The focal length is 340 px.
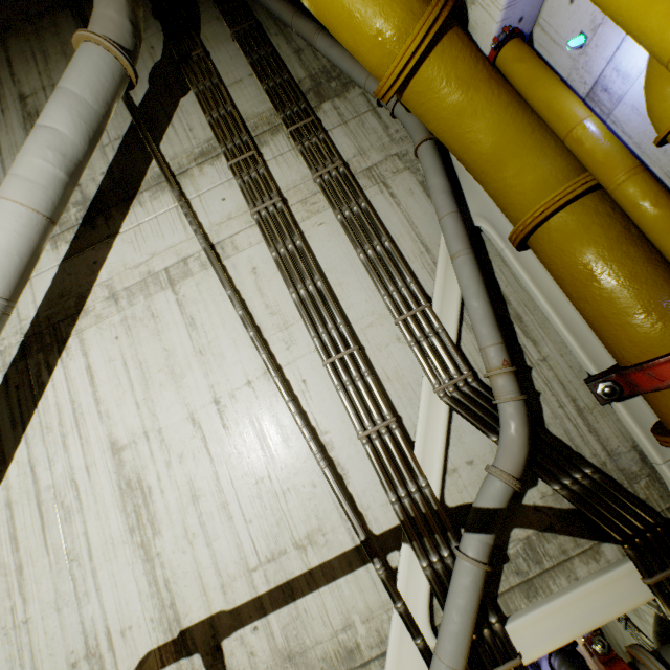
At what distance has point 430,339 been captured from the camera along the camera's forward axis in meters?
3.58

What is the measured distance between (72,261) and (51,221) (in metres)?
1.19

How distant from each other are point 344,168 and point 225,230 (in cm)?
173

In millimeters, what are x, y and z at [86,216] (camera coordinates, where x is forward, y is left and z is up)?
(4695, 3485, 1665)

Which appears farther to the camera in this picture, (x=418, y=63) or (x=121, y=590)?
(x=121, y=590)

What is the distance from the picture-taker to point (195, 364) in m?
3.95

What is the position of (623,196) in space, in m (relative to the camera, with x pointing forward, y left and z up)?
(2.58, -2.22, 1.07)

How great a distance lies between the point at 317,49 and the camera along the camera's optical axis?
14.9 ft

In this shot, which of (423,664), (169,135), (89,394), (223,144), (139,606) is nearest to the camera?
(423,664)

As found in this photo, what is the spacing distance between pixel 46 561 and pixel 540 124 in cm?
665

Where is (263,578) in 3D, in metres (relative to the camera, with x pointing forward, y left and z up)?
(3.30, 0.71, -2.40)

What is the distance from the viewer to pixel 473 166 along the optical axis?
343 centimetres

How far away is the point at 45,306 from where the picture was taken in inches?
173

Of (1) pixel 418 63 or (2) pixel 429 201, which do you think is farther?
(2) pixel 429 201

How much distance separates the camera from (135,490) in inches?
144

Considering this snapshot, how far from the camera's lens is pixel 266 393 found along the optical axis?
3764mm

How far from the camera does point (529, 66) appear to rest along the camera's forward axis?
2.88 m

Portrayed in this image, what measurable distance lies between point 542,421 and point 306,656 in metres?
3.17

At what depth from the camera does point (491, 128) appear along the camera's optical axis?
10.3 feet

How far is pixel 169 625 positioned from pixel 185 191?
16.5ft

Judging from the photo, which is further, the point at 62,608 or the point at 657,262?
the point at 62,608

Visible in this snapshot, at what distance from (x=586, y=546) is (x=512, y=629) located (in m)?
0.99

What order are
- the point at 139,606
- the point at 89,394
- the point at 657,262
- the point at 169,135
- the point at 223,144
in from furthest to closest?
the point at 169,135
the point at 223,144
the point at 89,394
the point at 139,606
the point at 657,262
